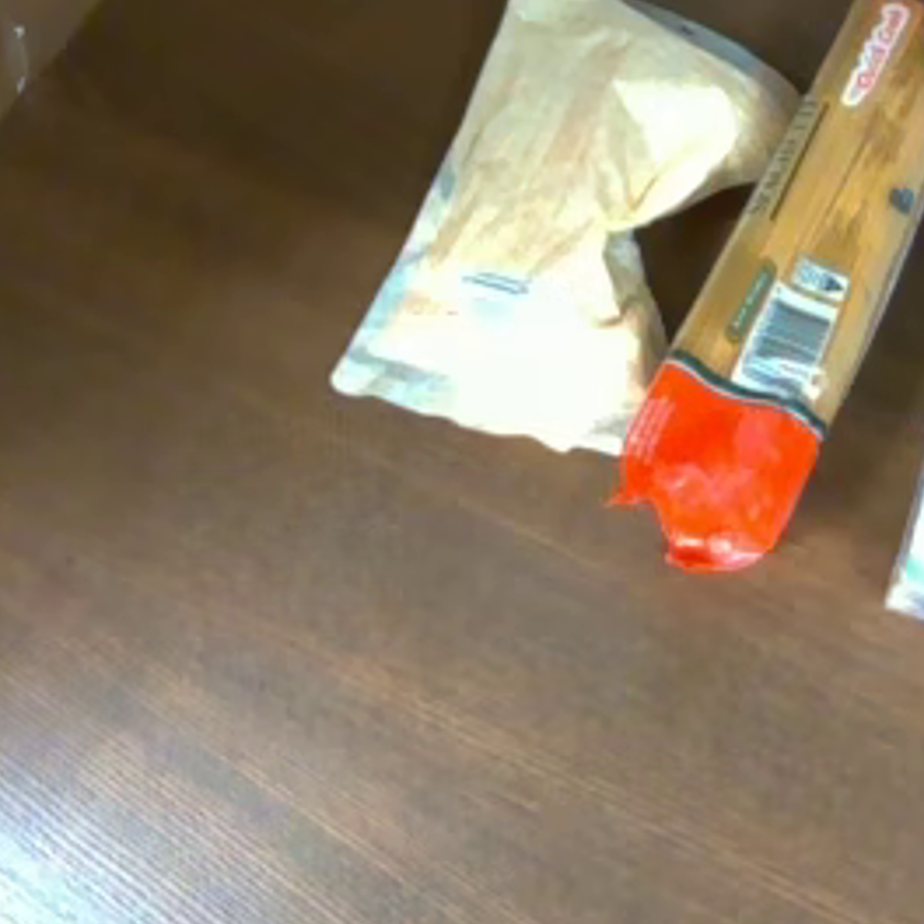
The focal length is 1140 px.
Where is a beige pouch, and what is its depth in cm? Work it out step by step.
Position in the image: (631, 110)
Edges: (476, 428), (668, 15)
Size in the image = √((668 - 476)² + (428 - 15)²) = 455 px
True size ≈ 19.6 cm
Depth = focal length × true size / size in the image = 1140 × 19.6 / 455 = 49.1 cm
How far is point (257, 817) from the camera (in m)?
0.409
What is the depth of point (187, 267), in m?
0.521
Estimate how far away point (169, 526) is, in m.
0.465
